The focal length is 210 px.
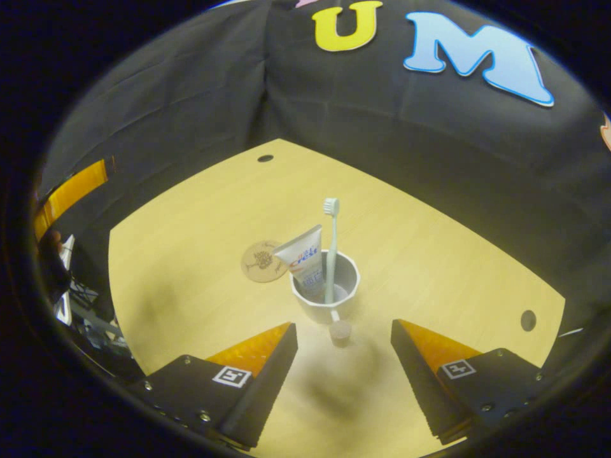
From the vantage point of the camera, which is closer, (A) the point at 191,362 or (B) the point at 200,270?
(A) the point at 191,362

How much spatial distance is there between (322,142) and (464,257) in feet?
2.18

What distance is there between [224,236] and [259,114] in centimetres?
88.4

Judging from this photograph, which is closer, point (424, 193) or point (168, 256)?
point (168, 256)

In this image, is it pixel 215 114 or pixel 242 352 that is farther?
pixel 215 114

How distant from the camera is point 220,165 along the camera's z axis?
64.7 centimetres

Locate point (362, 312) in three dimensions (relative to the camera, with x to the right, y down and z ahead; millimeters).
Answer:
(81, 136, 272)

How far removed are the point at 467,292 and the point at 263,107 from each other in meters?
1.16

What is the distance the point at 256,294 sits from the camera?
302mm

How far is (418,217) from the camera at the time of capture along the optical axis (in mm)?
404

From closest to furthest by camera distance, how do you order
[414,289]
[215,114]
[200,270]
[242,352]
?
[242,352], [414,289], [200,270], [215,114]

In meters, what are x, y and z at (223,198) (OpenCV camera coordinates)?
(-0.209, -0.090, 0.499)

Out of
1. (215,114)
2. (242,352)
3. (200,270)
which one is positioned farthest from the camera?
(215,114)

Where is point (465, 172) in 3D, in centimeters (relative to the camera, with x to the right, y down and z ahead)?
(35.3, -16.1, 35.8)

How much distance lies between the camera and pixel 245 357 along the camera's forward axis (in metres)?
0.09

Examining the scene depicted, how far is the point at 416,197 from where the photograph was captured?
509mm

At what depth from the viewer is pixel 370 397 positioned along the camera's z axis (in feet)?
0.57

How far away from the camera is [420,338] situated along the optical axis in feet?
0.32

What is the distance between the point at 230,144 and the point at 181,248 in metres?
0.98

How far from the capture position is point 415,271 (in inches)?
12.27

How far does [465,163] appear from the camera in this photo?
1.144 feet

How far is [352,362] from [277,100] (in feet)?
3.63

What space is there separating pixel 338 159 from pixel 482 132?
50.3 cm
